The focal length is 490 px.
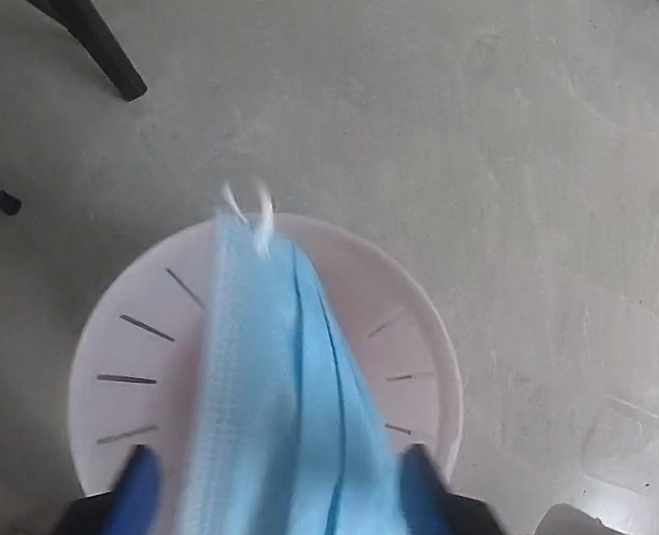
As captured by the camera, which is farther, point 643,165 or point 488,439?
point 643,165

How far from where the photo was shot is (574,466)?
77.4cm

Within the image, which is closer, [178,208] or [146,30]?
[178,208]

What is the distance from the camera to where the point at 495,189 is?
2.850 feet

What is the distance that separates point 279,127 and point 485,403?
596mm

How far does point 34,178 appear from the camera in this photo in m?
0.811

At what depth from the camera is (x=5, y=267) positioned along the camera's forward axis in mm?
766

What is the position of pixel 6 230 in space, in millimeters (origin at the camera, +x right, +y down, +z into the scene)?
(-598, -88, 783)

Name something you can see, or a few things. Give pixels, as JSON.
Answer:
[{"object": "light blue face mask", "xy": [279, 485]}, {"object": "pale pink bin", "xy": [135, 365]}]

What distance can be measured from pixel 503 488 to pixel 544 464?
0.294ft

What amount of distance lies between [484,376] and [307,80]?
0.617 metres

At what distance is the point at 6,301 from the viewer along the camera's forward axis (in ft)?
2.464

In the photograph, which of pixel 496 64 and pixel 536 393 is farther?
pixel 496 64

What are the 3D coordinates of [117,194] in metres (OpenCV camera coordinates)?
(-0.371, -0.138, 0.813)

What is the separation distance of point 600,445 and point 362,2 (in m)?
0.995

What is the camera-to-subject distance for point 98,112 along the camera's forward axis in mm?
853

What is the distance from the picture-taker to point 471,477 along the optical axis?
75.8 cm

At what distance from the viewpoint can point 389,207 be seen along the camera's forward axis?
0.842 metres
